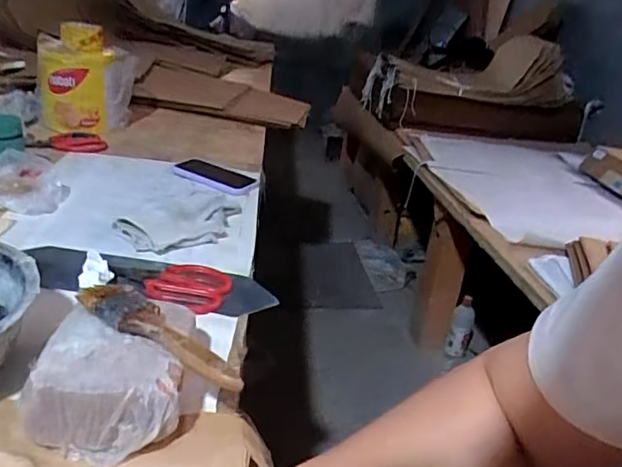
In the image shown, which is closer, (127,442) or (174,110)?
(127,442)

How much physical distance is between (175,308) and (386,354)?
152.6 cm

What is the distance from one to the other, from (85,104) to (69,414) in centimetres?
101.2

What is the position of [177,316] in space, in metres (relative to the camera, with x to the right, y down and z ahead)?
(-0.126, 0.078, 0.514)

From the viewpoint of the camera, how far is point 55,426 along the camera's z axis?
40.4 cm

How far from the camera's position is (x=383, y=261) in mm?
2173

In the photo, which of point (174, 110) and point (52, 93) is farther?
point (174, 110)

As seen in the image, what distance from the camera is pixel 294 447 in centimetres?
164.2

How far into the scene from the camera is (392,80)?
187.9cm

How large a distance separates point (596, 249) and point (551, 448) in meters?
0.938

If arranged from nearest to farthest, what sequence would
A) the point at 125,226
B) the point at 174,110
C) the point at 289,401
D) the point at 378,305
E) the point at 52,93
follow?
the point at 125,226 < the point at 52,93 < the point at 174,110 < the point at 289,401 < the point at 378,305

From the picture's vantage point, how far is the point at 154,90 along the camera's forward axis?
1.493m

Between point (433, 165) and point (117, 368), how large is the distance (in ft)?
4.542

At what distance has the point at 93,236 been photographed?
766 millimetres

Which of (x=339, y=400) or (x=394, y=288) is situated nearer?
(x=339, y=400)

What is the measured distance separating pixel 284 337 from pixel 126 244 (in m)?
1.134

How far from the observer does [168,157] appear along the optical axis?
1215 millimetres

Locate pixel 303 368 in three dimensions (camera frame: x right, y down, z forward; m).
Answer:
(-0.026, 0.443, 1.816)

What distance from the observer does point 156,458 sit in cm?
41.9

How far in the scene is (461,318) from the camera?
1685 millimetres

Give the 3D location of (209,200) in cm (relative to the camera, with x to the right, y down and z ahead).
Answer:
(-16.0, -5.2, 86.5)

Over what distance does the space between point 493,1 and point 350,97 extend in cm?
69.5

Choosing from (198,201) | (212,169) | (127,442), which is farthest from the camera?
(212,169)
